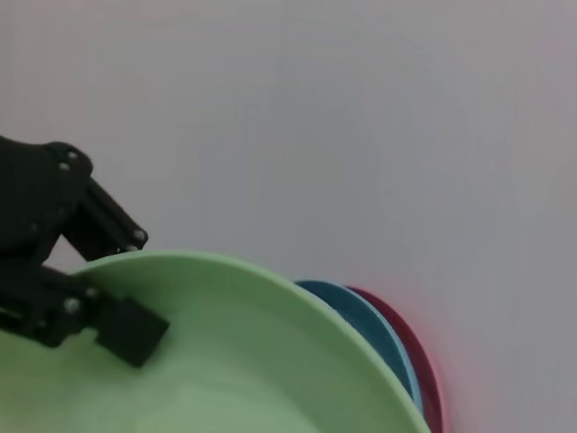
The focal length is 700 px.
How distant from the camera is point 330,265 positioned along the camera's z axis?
1.808ft

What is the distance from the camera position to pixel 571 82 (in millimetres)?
426

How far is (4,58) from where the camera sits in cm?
93.1

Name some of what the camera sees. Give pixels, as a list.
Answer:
- plate [192, 404]

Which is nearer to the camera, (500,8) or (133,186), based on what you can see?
(500,8)

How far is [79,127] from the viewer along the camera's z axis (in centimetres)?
79.9

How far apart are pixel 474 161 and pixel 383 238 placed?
0.09 m

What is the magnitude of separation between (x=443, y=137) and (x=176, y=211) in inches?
11.54

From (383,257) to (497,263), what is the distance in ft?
0.29

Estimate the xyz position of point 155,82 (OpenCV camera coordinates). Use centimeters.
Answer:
(-13.4, -13.5, 70.9)

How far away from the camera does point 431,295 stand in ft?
1.59

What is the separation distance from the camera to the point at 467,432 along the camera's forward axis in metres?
0.46

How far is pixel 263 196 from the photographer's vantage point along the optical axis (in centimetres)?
60.5

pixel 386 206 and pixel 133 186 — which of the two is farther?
pixel 133 186

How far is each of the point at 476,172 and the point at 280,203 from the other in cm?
18.0

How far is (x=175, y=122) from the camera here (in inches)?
27.07

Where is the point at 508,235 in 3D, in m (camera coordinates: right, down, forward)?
(0.139, 0.012, 0.448)
